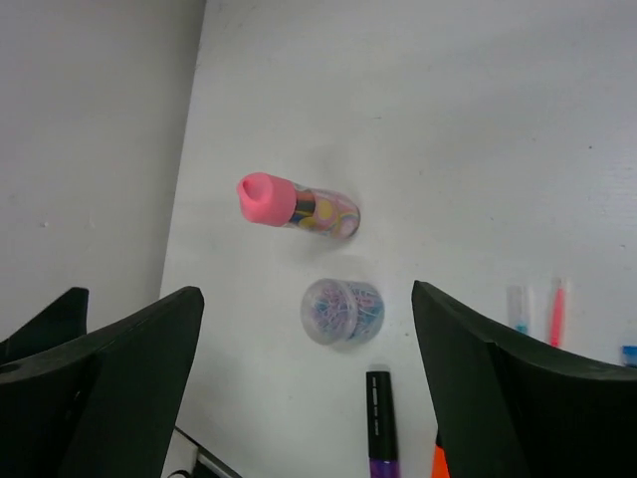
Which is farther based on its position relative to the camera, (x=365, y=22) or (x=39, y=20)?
(x=39, y=20)

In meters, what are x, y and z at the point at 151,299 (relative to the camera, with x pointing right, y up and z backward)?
(-0.296, -0.101, -0.689)

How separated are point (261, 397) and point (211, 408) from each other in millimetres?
104

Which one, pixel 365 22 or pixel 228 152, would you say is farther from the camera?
pixel 228 152

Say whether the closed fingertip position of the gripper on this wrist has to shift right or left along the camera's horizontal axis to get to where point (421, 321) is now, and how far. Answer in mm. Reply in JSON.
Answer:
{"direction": "right", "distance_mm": 41}

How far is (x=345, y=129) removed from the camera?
422 mm

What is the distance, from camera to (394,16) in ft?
1.307

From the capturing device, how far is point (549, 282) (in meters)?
0.279

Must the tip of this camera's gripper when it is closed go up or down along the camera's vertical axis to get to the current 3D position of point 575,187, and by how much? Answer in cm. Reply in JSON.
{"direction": "up", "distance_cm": 5.7}

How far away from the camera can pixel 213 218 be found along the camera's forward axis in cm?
57.0

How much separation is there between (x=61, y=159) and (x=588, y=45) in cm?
65.1

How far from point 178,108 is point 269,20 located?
25.8 cm

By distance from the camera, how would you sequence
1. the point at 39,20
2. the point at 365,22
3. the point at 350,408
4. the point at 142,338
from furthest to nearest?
1. the point at 39,20
2. the point at 365,22
3. the point at 350,408
4. the point at 142,338

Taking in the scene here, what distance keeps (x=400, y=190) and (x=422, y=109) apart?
0.256ft

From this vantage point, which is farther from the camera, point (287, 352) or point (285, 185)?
point (287, 352)

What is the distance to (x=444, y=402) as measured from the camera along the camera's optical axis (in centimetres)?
11.4

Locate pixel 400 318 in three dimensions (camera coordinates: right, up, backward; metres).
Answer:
(0.072, -0.068, -0.353)

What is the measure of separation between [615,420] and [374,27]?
0.442m

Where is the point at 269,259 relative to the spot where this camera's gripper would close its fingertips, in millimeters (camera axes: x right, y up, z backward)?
(-57, -2, -330)

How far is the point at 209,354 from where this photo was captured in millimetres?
538

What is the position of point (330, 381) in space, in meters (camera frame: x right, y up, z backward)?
(0.011, -0.141, -0.395)

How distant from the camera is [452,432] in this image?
10.7cm

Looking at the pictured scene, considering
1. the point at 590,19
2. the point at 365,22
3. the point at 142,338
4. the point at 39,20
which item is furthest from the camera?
the point at 39,20

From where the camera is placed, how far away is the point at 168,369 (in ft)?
0.385

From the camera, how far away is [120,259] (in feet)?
2.126

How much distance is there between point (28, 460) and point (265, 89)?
1.711 feet

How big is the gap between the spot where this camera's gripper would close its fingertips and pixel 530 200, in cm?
22.3
